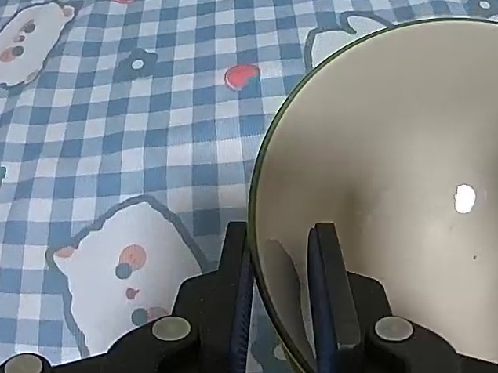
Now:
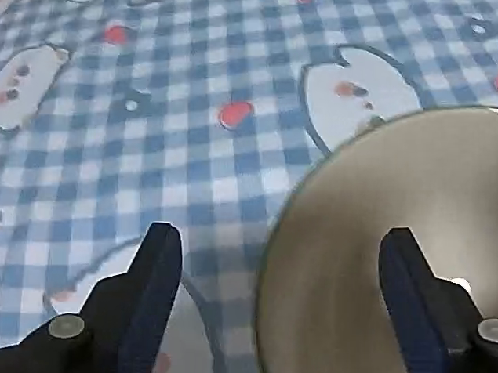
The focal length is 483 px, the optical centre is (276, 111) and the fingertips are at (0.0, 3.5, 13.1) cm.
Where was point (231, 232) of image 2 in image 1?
[235, 192]
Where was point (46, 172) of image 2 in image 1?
[50, 128]
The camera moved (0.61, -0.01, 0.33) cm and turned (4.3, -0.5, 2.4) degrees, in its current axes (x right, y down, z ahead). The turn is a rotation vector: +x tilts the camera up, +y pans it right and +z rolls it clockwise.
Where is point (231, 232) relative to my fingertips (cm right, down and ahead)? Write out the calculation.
Same point in image 1: (235, 192)
Lens distortion: small
With the camera's turn undone = (235, 192) rotated by (-4.3, 0.5, -2.4) degrees = (243, 231)
Parallax in x = 243 - 231 = 12 px
Pixels from centre = 243 - 276 = -33 px
Depth = (focal length × move right - pixels from centre × move ahead) / parallax = (483 × 0.61 - (-33) × 0.33) / 12 = (294.63 - (-10.89)) / 12 = 305.52 / 12 = 25.5 cm
Right of the camera ≈ -2.4 cm
Down from the camera ≈ 6.6 cm
From the fingertips = (right, down, depth) - fingertips = (-2.4, 6.6, 25.5) - (0.0, 3.5, 13.1) = (-2.4, 3.1, 12.4) cm
If I closed now, would that point be between the fingertips? no
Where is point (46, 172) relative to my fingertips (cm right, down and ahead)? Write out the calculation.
Same point in image 1: (50, 128)
Lens distortion: too large to triangulate
Estimated depth ≈ 28.8 cm
Right of the camera ≈ -15.0 cm
Down from the camera ≈ 4.0 cm
From the fingertips = (right, down, depth) - fingertips = (-15.0, 4.0, 28.8) - (0.0, 3.5, 13.1) = (-15.0, 0.5, 15.7) cm
If I closed now, would that point be between the fingertips? no
